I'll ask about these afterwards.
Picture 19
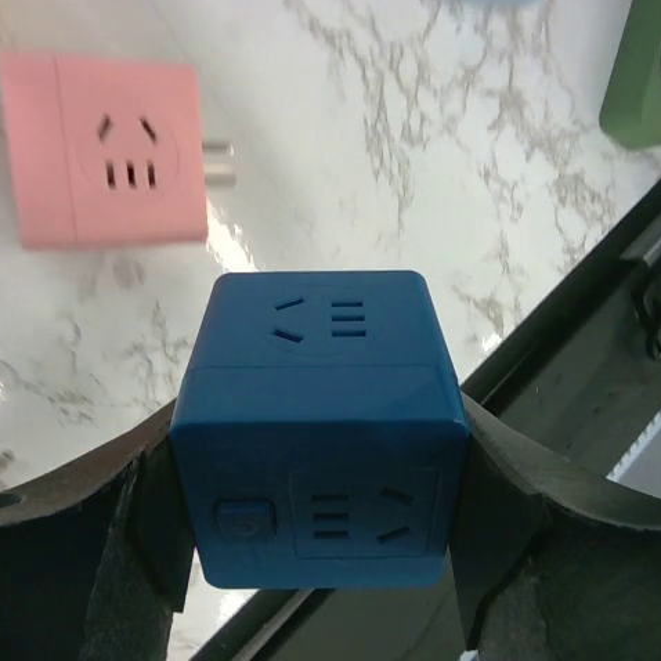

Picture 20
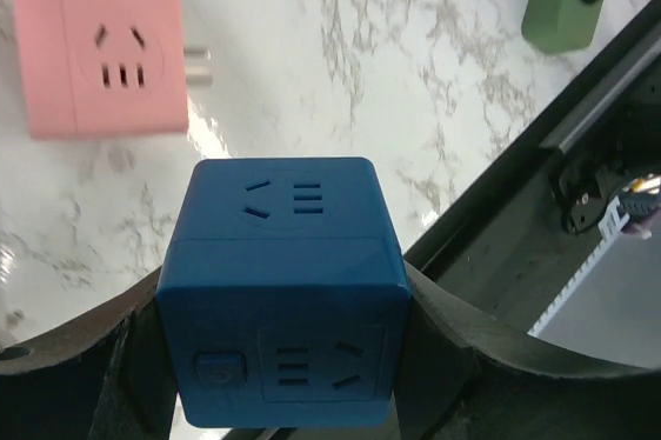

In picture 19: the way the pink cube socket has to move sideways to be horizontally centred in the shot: right.
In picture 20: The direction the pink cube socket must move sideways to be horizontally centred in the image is right.
